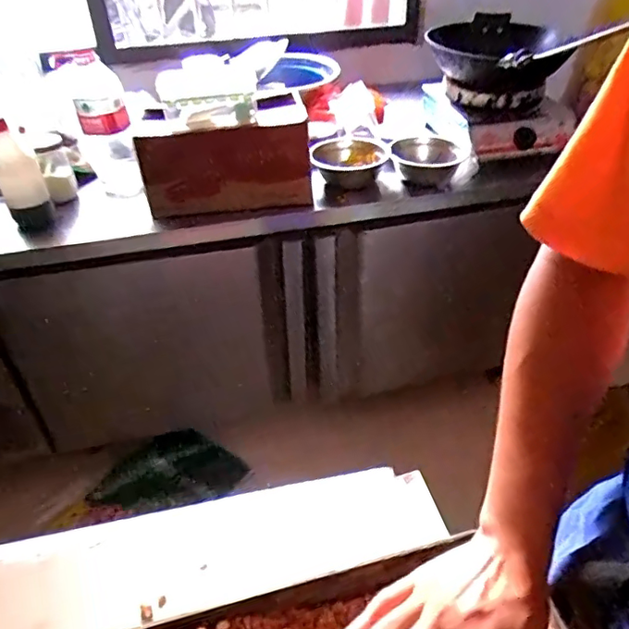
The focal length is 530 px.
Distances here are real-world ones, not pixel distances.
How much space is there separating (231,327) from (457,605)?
958mm

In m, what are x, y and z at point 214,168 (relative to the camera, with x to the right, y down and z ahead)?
(-0.207, -0.301, 1.099)

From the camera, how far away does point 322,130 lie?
4.310 ft

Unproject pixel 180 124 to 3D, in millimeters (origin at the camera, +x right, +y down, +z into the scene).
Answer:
(-266, -378, 1058)

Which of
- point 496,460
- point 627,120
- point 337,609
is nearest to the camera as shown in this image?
point 627,120

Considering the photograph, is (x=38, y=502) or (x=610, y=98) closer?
(x=610, y=98)

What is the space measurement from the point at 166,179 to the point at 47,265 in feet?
0.904

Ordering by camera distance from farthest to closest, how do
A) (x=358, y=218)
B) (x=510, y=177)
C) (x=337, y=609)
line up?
(x=510, y=177)
(x=358, y=218)
(x=337, y=609)

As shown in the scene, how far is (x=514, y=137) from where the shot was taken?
1.287 meters

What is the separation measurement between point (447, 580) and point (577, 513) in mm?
151

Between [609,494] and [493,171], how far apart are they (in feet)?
3.244

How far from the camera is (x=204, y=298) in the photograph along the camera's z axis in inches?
47.23

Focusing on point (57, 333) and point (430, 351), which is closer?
point (57, 333)

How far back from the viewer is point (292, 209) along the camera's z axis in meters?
1.216

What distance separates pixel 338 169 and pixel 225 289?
15.01 inches

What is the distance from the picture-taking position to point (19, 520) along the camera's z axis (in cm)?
125.3

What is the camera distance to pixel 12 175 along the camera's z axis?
899mm

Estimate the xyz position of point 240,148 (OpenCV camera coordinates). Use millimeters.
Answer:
(-151, -342, 1095)

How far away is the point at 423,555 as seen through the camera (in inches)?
20.43

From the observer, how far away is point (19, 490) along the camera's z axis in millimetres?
1240

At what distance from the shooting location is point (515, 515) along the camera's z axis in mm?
434

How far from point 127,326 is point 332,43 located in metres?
1.089
